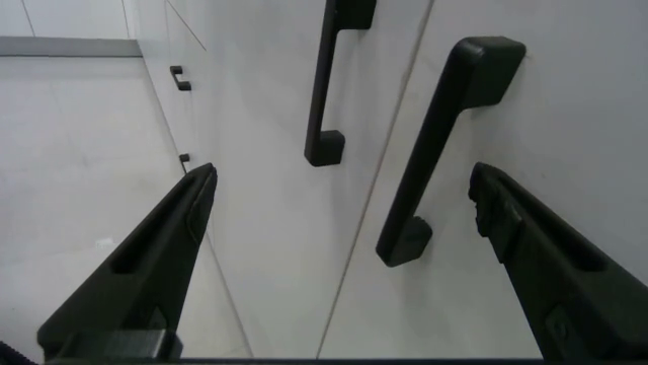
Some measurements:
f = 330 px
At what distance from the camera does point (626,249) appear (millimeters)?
85mm
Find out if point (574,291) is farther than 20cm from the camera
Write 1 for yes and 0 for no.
0
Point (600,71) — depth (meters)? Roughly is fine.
0.08m
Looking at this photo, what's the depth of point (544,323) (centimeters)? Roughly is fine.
8cm
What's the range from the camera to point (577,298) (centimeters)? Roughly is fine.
7cm
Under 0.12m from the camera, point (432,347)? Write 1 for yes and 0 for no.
0
